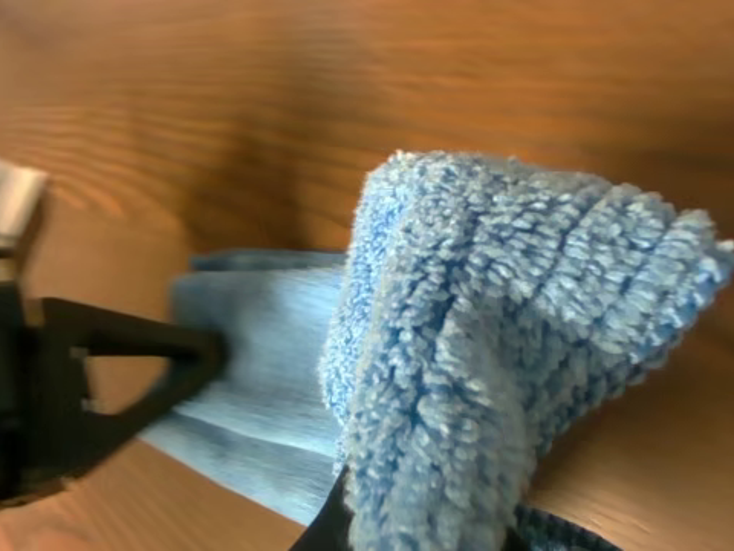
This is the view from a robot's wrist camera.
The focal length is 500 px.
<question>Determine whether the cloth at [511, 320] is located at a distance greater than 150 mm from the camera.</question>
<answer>No</answer>
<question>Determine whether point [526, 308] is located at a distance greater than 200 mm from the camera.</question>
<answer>No</answer>
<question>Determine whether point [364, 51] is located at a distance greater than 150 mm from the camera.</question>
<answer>Yes</answer>
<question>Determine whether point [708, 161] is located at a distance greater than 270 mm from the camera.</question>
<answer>No</answer>
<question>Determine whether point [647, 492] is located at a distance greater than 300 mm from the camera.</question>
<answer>No</answer>
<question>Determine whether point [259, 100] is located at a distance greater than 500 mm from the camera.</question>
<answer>No</answer>
